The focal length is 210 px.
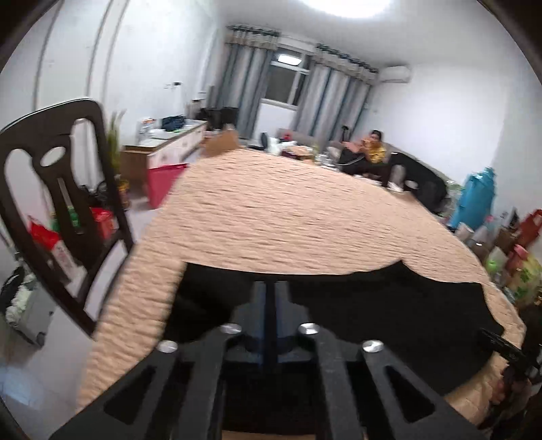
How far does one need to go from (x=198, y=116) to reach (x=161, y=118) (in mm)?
1224

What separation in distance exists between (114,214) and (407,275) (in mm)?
732

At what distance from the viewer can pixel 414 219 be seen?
0.56m

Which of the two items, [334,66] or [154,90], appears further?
[334,66]

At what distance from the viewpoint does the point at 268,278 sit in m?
0.23

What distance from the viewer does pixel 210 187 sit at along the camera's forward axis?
1.207 ft

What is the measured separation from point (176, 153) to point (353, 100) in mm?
3759

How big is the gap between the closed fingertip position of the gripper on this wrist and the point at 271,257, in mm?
132

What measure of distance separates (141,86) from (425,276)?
219.4cm

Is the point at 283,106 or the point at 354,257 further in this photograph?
the point at 283,106

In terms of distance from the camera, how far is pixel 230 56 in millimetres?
2928

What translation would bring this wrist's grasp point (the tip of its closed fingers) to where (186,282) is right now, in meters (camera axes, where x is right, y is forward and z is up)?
(-0.081, 0.064, -0.015)

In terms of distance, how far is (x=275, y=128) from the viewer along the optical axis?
3888 mm

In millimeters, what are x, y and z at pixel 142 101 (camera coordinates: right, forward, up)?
(-1150, 1377, 1213)

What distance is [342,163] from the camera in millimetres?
2369

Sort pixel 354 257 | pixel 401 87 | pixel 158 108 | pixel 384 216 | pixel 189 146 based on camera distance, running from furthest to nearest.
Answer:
pixel 401 87 → pixel 189 146 → pixel 158 108 → pixel 384 216 → pixel 354 257

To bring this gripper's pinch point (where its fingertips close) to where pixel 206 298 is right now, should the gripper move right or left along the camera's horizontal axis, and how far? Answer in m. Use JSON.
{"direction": "left", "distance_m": 0.057}

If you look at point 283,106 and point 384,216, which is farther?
point 283,106

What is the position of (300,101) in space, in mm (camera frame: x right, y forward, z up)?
(660, 3578, 2664)

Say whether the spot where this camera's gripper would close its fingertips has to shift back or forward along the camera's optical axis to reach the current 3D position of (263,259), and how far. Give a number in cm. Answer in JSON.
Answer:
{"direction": "forward", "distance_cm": 12.6}

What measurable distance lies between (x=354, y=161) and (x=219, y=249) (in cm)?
245.0

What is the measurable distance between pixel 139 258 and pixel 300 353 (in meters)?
0.20

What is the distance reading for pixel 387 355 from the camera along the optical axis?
57 mm

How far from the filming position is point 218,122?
3.29 m

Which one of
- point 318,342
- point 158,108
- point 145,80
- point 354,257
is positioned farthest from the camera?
point 158,108

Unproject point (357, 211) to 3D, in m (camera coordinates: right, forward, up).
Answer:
(0.213, 0.460, 0.052)

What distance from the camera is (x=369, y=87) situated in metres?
3.30
